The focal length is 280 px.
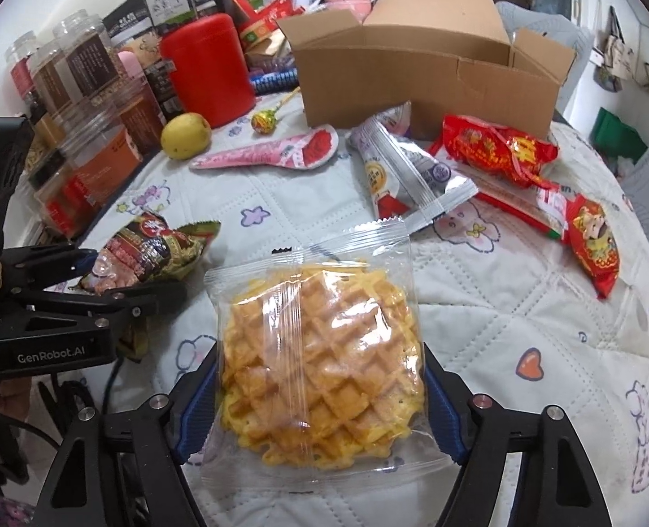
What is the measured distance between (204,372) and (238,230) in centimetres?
11.7

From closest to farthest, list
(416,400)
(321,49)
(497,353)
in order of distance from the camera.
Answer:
(416,400) → (497,353) → (321,49)

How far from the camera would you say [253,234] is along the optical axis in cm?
18.0

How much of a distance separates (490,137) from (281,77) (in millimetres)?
329

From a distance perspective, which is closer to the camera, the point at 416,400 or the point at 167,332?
the point at 416,400

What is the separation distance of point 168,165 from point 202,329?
23.1 cm

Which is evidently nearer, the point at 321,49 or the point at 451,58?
the point at 451,58

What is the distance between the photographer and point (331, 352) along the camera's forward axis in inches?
3.60

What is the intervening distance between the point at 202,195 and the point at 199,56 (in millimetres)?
185

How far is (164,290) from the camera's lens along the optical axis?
0.449ft

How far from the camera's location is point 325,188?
0.197 metres

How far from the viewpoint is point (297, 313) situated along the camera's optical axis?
0.100 m

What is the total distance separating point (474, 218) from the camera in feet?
0.530

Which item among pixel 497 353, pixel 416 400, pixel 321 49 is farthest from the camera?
pixel 321 49

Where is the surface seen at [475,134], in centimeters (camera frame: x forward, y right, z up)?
(16.0, 10.7, 9.2)

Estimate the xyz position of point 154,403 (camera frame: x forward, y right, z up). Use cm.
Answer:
(6.5, -5.2, -4.3)

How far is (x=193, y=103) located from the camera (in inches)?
10.97

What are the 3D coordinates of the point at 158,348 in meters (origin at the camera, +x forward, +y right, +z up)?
(0.139, -0.100, -0.051)

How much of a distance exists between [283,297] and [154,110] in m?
0.338

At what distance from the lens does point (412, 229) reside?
15.5 cm

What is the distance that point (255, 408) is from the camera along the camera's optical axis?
8.4 centimetres

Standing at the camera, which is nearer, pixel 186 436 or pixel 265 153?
pixel 186 436

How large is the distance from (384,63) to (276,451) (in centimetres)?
25.0
